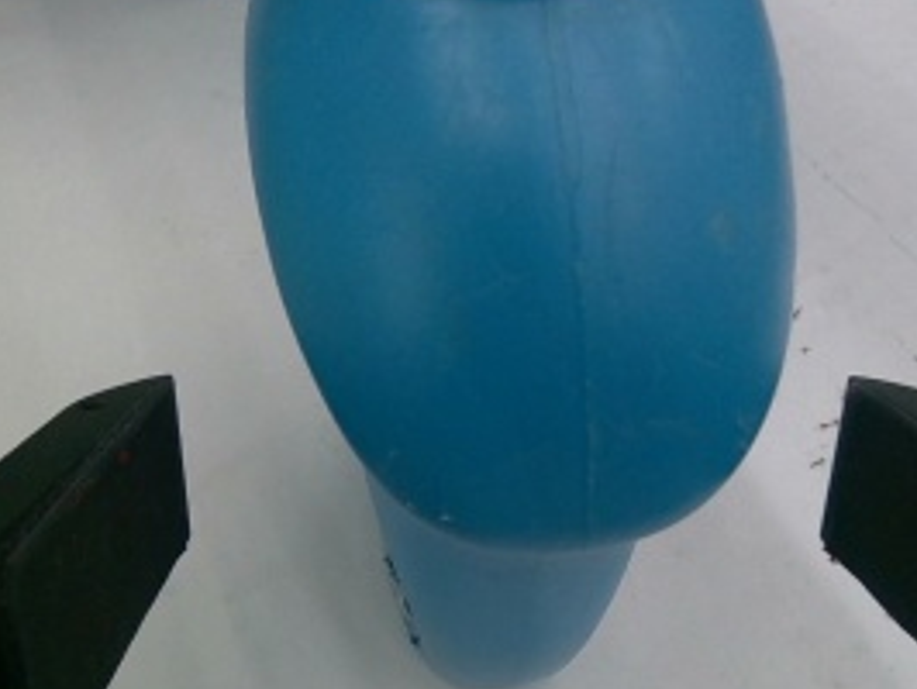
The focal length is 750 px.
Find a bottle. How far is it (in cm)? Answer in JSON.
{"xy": [532, 301], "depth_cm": 5.8}
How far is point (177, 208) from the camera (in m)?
0.27
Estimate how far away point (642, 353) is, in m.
0.06
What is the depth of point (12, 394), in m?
0.24
